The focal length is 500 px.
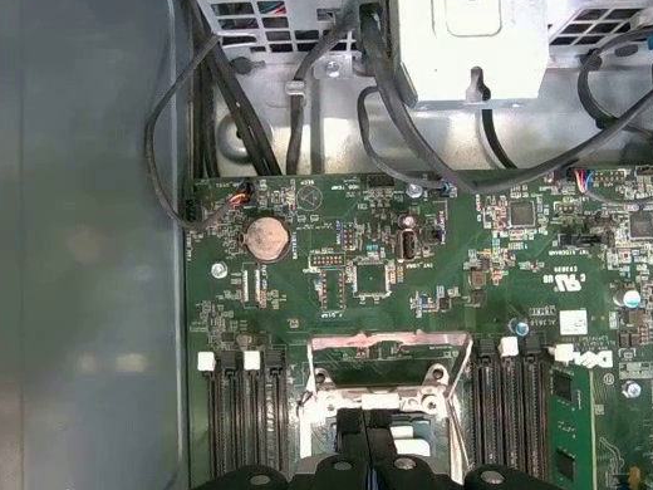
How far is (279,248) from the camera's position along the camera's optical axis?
234mm

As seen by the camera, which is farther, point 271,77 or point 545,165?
point 271,77

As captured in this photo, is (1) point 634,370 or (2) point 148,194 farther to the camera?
(1) point 634,370

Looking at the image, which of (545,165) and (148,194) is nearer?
(148,194)

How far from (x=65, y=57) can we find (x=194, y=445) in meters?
0.18

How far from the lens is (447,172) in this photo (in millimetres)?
203

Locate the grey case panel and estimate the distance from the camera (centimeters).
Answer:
(73, 304), 14.0 centimeters

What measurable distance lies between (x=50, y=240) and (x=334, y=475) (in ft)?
0.30

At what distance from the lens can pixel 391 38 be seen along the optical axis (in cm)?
17.2

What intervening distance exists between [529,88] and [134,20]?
14.8cm

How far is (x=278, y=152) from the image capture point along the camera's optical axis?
0.844 feet

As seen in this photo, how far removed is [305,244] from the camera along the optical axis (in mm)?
239

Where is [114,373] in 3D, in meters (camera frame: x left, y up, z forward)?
(0.071, -0.043, 0.167)

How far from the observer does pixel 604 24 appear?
224 mm

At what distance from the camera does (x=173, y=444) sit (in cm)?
22.5

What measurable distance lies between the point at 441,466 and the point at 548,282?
0.331ft

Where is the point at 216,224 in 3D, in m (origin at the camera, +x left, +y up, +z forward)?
(0.053, 0.010, 0.240)

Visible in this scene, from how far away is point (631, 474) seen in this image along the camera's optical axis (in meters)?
0.23
